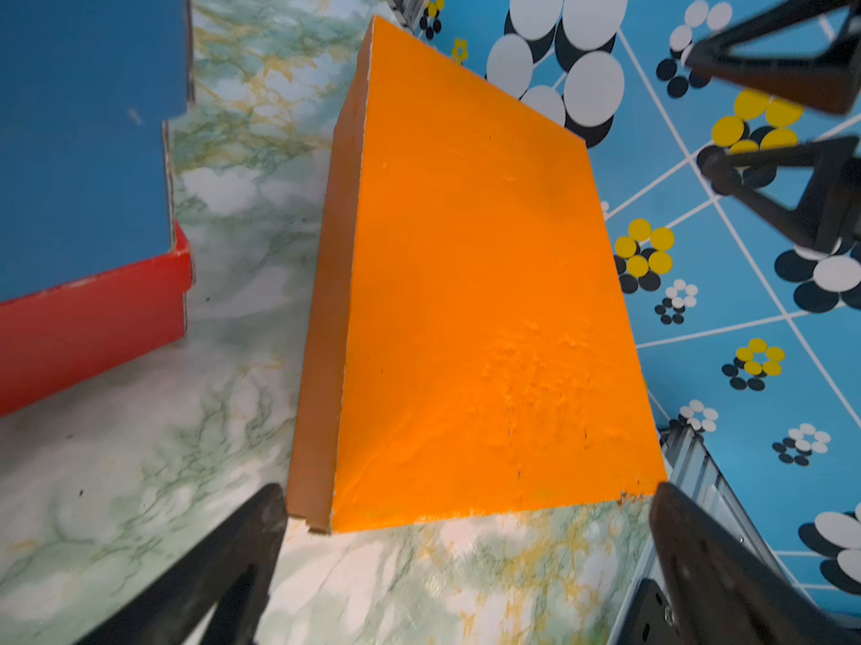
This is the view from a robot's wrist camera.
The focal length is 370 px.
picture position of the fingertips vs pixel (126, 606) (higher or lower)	higher
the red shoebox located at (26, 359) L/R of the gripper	left
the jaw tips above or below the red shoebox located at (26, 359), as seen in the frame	below
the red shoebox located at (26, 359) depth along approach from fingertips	7.0 cm
